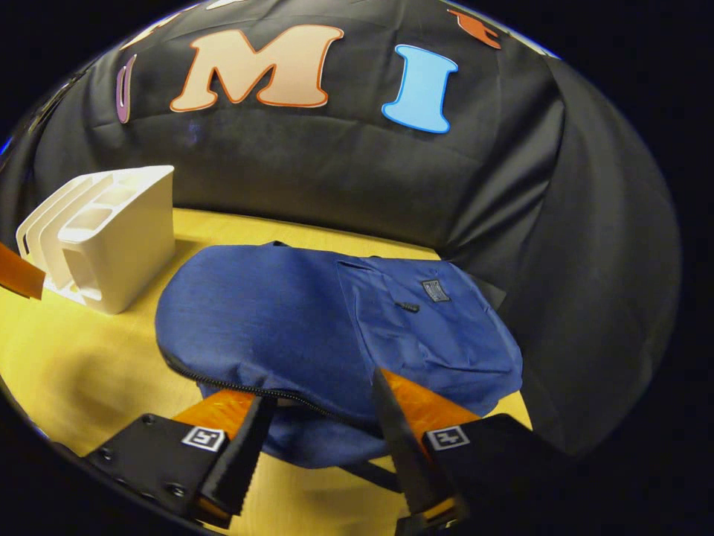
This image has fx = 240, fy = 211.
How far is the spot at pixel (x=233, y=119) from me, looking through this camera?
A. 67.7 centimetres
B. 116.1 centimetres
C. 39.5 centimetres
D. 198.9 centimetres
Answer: C
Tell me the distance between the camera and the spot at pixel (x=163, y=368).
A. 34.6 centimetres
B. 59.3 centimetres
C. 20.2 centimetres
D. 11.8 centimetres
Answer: C
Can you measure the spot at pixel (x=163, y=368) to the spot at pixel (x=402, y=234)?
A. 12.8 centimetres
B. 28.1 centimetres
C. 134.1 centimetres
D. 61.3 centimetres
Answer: D
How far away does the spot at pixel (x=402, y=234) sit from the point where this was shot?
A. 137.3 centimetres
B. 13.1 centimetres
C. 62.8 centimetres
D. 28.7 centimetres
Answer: C
